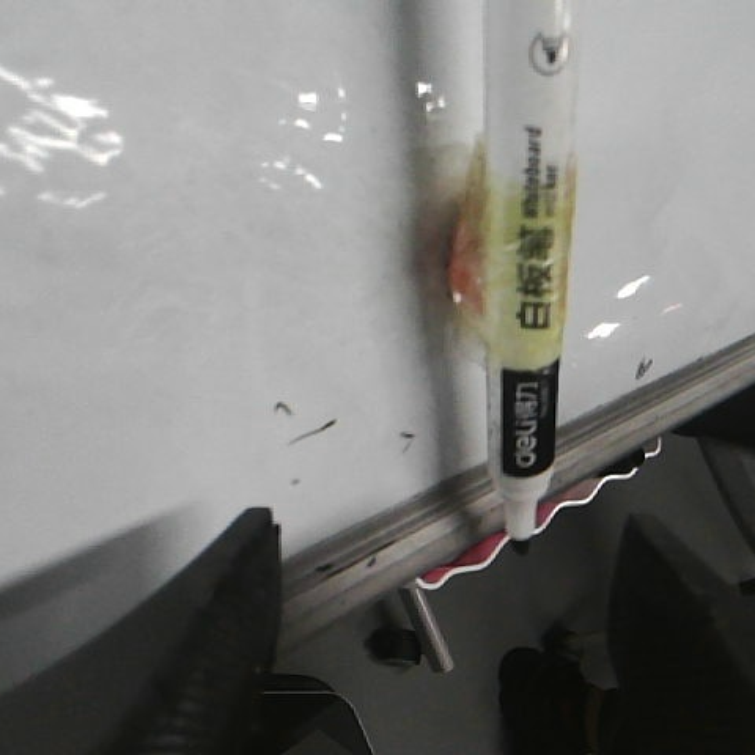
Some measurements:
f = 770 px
Prompt: In the gripper's frame, what's the up/down move from the current aim to the marker located at (530, 315) (cm)?
Response: Up 1.8 centimetres

Prompt: Before grasping the marker located at (530, 315), should you move the gripper right? Return a boolean.
Response: True

Prompt: What's the range from the camera to the marker located at (530, 315) (cm)?
Response: 17.0 centimetres

Prompt: How far forward of the tool tip is the red wavy-edged strip located at (579, 496), along the tool axis (cm)?
Response: 10.8 centimetres

Prompt: Looking at the gripper, is the red wavy-edged strip located at (579, 496) off to its left or its right?
Response: Right

